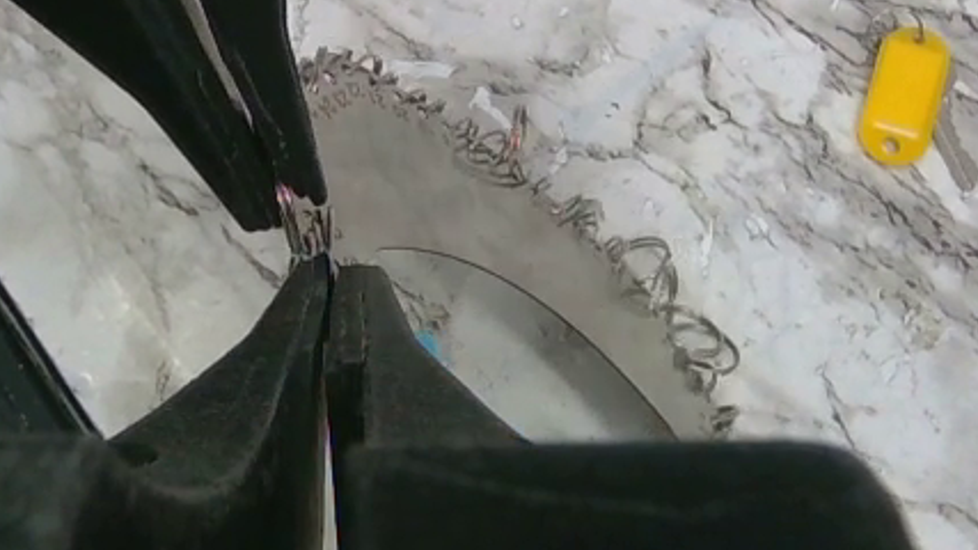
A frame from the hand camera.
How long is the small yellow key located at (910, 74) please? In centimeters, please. Approximately 4.9 cm
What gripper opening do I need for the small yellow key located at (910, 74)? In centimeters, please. Approximately 2.2 cm
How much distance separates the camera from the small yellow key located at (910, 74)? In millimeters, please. Approximately 296 mm
